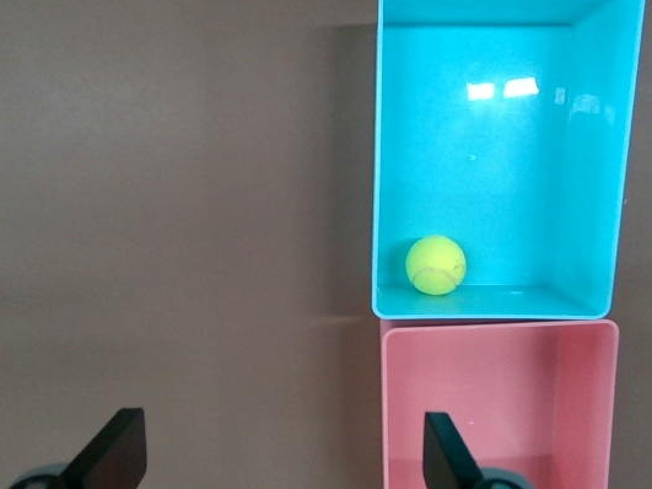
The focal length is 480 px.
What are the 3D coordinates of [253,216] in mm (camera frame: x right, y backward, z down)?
(-86, -561, -33)

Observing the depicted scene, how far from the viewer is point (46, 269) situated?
568 millimetres

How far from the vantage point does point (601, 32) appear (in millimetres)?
485

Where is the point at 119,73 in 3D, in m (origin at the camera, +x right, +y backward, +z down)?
(-0.234, -0.535, -0.195)

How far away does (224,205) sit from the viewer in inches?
21.98

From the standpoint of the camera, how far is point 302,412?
59.8cm

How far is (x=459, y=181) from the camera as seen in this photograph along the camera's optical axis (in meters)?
0.558

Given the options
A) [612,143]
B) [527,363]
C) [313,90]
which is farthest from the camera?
[527,363]

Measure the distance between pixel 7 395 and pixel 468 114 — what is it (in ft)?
2.177

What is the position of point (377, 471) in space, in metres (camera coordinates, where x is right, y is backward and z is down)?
(0.067, -0.610, 0.294)

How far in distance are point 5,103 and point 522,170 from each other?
0.603 metres

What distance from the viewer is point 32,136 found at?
54.5 cm

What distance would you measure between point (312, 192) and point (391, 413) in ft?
0.964

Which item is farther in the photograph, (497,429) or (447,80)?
(497,429)

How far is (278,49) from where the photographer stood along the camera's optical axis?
1.750ft

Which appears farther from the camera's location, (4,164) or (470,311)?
(4,164)

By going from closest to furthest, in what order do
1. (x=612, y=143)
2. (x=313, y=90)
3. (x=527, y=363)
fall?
(x=612, y=143) → (x=313, y=90) → (x=527, y=363)

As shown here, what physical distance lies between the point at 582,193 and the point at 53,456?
720mm

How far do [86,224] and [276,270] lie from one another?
233 millimetres

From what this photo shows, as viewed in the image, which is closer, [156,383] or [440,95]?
[440,95]

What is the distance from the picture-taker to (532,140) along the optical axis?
0.552 metres

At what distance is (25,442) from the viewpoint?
23.67 inches

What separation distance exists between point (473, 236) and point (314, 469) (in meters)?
0.359
